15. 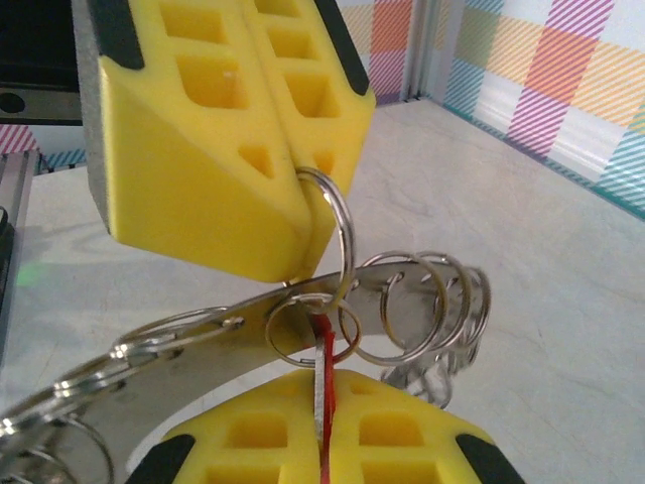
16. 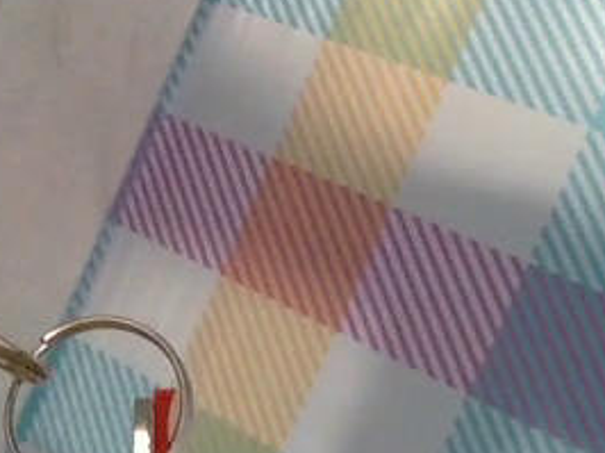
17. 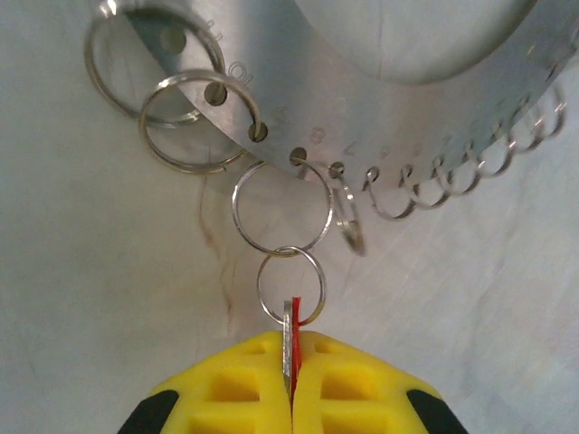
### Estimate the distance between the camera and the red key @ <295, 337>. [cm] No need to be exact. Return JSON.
{"result_cm": 8}

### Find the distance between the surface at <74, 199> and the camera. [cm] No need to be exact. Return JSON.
{"result_cm": 7}

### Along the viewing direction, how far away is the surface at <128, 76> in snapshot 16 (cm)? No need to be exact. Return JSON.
{"result_cm": 55}

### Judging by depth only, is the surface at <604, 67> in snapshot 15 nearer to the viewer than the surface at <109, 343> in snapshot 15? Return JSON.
{"result": false}

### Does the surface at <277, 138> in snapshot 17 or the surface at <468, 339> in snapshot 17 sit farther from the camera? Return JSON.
{"result": "surface at <468, 339> in snapshot 17"}

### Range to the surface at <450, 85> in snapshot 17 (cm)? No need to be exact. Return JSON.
{"result_cm": 9}

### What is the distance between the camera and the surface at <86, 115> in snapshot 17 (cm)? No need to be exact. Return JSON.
{"result_cm": 7}

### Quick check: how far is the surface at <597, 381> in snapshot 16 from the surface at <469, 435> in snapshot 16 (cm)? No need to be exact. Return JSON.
{"result_cm": 8}

